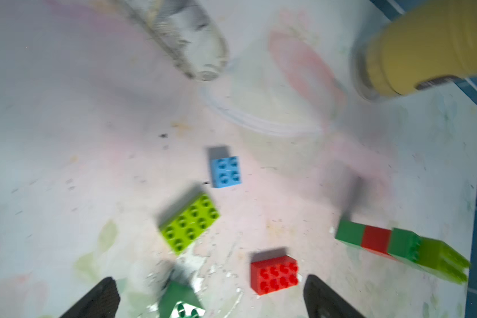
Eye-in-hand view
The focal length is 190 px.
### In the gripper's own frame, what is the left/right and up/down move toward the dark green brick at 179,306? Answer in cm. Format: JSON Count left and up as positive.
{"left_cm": 3.0, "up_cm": -11.0}

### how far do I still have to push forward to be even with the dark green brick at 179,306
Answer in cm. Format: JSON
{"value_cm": 5.0}

